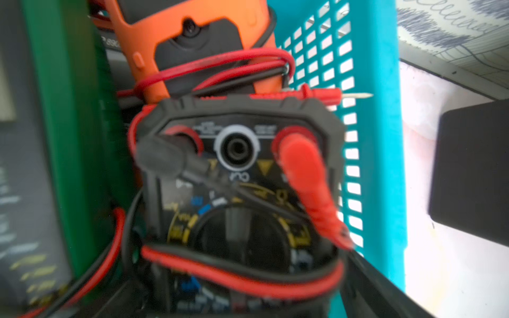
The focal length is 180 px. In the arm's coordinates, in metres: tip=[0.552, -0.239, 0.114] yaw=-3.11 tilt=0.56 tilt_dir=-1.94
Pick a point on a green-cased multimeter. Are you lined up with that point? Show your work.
Green-cased multimeter: at (66, 171)
Where the gripper would land: (229, 209)
Gap right in the image ~ -0.065 m
Gap up in the image ~ 0.044 m
Image right, in the arm's axes = (cos(yaw), sin(yaw)) = (cos(-3.11), sin(-3.11)) = (-1.000, -0.032)
Image up, in the arm's axes = (-sin(yaw), cos(yaw)) = (0.032, -1.000)
Move = gap right * image right + gap up * image up = -0.065 * (-1.000, -0.032) + 0.044 * (0.032, -1.000) = (0.066, -0.042) m
Target = tip + move = (0.552, -0.239) + (0.066, -0.042) = (0.618, -0.281) m
Length of the move = sqrt(0.066**2 + (-0.042)**2) = 0.078 m
Lined up (within 0.02 m)? 0.078 >= 0.02, so no
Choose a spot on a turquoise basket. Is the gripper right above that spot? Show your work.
Turquoise basket: at (338, 36)
Where the gripper would land: (229, 209)
Gap right in the image ~ 0.061 m
Gap up in the image ~ 0.124 m
Image right, in the arm's axes = (cos(yaw), sin(yaw)) = (cos(-3.11), sin(-3.11)) = (-1.000, -0.032)
Image up, in the arm's axes = (-sin(yaw), cos(yaw)) = (0.032, -1.000)
Move = gap right * image right + gap up * image up = 0.061 * (-1.000, -0.032) + 0.124 * (0.032, -1.000) = (-0.057, -0.126) m
Target = tip + move = (0.552, -0.239) + (-0.057, -0.126) = (0.495, -0.365) m
Length of the move = sqrt((-0.057)**2 + (-0.126)**2) = 0.138 m
Lined up (within 0.02 m)? 0.138 >= 0.02, so no
